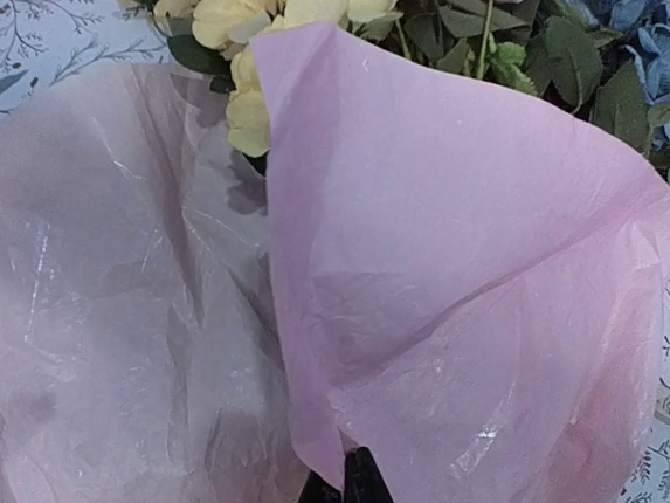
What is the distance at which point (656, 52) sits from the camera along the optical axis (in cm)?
13.7

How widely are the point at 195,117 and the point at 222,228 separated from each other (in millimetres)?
67

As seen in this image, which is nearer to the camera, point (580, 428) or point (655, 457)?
point (580, 428)

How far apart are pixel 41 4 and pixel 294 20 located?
261 mm

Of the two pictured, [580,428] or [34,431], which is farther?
[580,428]

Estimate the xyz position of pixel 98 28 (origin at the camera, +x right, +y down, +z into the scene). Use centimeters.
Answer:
(-16.2, -15.3, 21.1)

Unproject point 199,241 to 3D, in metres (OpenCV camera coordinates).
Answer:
(-0.062, -0.005, 0.174)

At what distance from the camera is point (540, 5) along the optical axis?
0.16m

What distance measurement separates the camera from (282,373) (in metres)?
0.16

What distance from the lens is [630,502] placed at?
0.16 m

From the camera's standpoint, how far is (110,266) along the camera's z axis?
0.518ft

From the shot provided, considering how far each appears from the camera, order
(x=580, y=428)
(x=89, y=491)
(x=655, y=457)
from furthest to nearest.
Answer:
(x=655, y=457)
(x=580, y=428)
(x=89, y=491)

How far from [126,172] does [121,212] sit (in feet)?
0.06

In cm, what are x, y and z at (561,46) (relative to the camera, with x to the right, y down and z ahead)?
(10.9, -10.0, 15.4)

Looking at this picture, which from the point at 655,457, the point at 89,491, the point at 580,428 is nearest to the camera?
the point at 89,491

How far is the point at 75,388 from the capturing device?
0.451 ft

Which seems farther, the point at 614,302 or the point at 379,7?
the point at 614,302

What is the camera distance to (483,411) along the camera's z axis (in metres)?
0.15

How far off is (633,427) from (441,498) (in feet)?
0.31

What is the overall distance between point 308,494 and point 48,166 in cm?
17.4

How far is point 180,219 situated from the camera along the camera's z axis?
17.5cm

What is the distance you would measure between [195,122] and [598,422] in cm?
25.0

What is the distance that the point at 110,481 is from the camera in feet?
0.42
